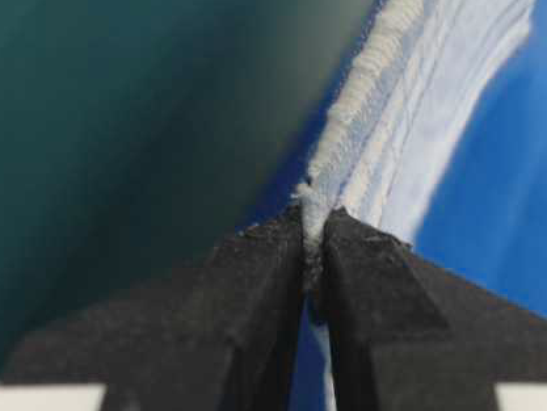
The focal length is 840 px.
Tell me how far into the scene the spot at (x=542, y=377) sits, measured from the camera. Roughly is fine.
Its depth is about 3 inches.

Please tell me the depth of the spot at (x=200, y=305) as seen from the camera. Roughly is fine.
Looks like 4 inches.

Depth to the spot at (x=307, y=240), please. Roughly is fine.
6 inches, roughly.

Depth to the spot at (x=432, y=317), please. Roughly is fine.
Roughly 4 inches.

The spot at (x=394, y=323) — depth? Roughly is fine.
About 4 inches.

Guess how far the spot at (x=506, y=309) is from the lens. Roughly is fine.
Roughly 4 inches.

